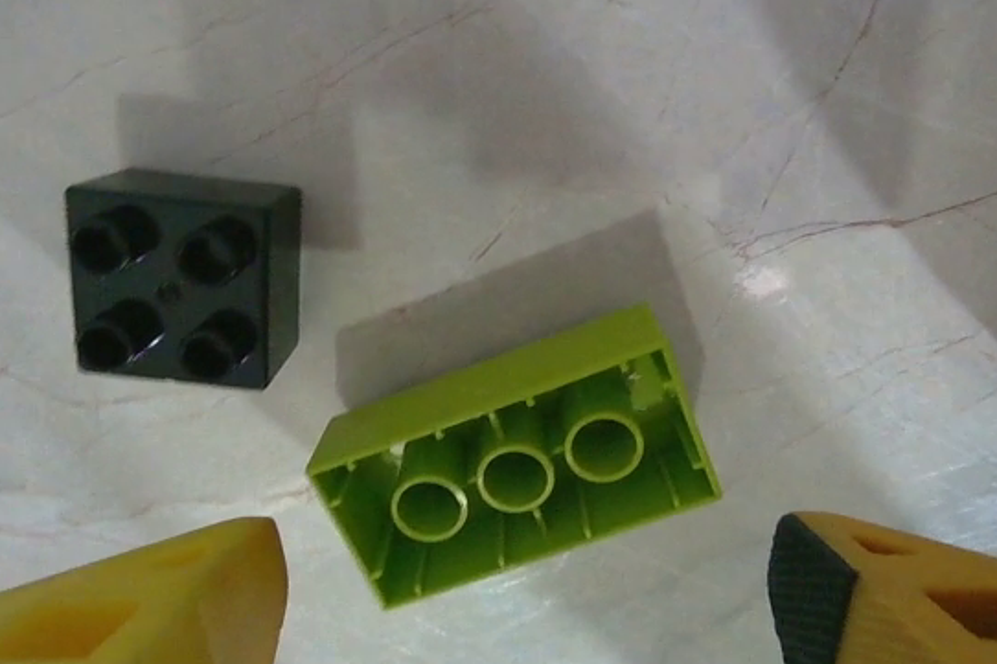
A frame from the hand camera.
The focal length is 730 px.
Tell me whether the lime lego at [517, 455] needs to go down or up in the image to reach the black lego at [183, 278].
up
As seen in the picture, which way should the gripper move horizontally to close the gap between itself and the black lego at [183, 278]?
left
Relative position in the image: is the black lego at [183, 278] right or left of the lime lego at [517, 455]?
left
gripper goes 0.08 m forward, fingertips past the lime lego at [517, 455]?
Yes
